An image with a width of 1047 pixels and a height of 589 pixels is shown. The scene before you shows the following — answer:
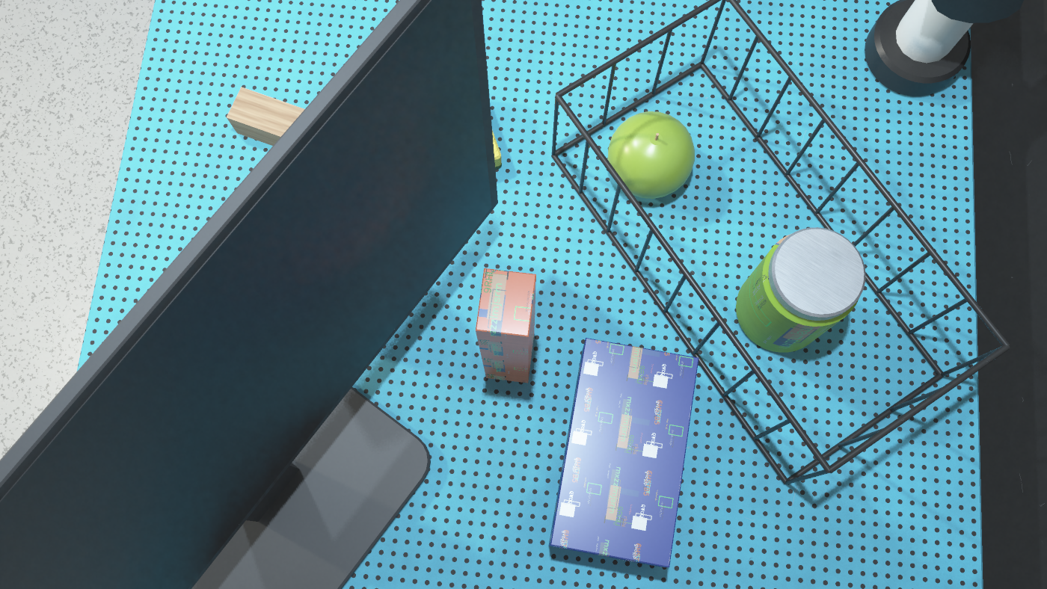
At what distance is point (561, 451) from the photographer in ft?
2.848

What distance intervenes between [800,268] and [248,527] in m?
0.503

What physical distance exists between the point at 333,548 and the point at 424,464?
0.102 metres

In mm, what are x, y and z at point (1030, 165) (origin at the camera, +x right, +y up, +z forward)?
(517, 132, 1015)

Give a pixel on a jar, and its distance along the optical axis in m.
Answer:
(800, 289), 0.770 m

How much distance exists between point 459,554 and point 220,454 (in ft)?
0.952

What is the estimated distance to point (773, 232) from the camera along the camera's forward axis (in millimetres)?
918

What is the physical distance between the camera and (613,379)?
2.685 feet

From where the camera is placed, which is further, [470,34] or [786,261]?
[786,261]

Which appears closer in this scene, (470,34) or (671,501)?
(470,34)

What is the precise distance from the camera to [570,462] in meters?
0.801

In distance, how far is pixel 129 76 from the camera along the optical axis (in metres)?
1.833

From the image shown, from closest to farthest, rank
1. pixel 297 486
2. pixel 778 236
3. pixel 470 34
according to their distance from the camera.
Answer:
pixel 470 34, pixel 297 486, pixel 778 236

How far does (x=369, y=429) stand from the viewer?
2.833 ft

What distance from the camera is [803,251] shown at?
778 millimetres

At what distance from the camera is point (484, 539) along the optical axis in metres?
0.849

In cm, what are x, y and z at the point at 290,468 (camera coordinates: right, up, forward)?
(-19.4, -14.4, 82.6)

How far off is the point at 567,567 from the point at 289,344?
360mm
